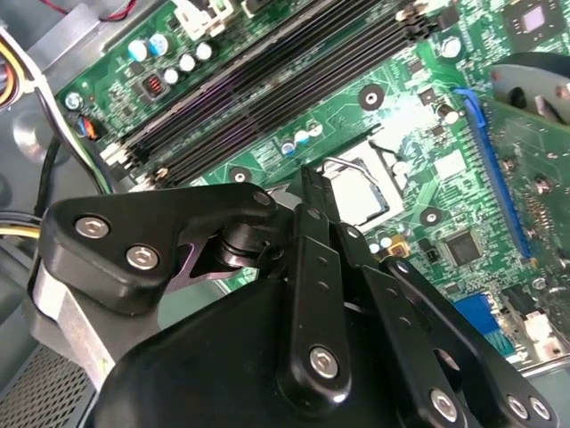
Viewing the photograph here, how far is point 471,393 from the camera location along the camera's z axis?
0.286 feet

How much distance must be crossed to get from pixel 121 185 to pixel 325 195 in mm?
117

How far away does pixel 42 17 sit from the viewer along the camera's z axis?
0.159 m

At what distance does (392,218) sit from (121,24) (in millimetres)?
164

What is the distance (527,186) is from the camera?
0.147 metres

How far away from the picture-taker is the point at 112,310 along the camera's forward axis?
0.072 metres

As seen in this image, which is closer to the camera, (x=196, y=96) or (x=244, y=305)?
(x=244, y=305)

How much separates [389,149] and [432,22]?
0.196 ft

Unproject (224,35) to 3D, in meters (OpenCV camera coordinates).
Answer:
(-0.026, -0.077, 0.152)

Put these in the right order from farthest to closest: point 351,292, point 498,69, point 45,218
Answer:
point 498,69
point 351,292
point 45,218

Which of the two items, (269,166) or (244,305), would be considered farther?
(269,166)

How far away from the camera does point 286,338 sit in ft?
0.224

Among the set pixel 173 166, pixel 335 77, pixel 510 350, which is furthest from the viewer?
pixel 510 350

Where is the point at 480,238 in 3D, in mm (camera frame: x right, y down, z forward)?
(113, 15, 201)

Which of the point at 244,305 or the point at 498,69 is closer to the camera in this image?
the point at 244,305

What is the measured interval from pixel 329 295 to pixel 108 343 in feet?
0.154

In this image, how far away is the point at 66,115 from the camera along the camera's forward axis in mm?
164

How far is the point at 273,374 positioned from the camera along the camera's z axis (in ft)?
0.213

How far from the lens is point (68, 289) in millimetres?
71

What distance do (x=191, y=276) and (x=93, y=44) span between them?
0.127 metres

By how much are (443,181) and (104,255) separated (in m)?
0.168

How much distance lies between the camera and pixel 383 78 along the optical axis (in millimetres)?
160

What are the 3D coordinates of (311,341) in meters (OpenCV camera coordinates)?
(0.005, 0.025, 0.067)
